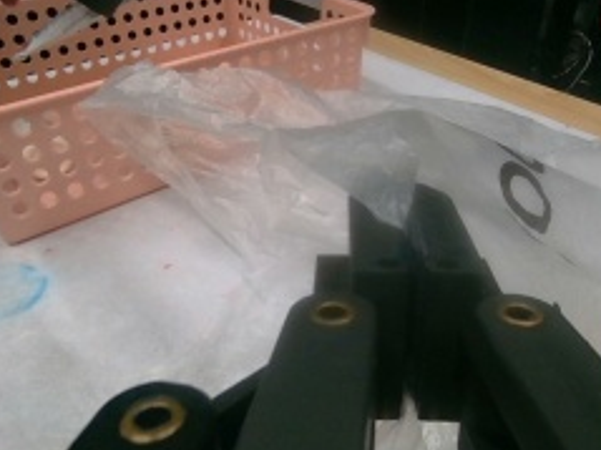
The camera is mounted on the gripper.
Operator: Order the surface at <539, 64> and the surface at <438, 26> by distance to the camera: which is closest?
Robot: The surface at <438, 26>
Operator: Report the depth value at the surface at <275, 400>. Answer in centimeters. Roughly is fine.
Robot: 6 cm
Operator: Can you tell how far the surface at <23, 152> is from the camera? Answer in centimeters. Roughly is fine.
Robot: 30 cm
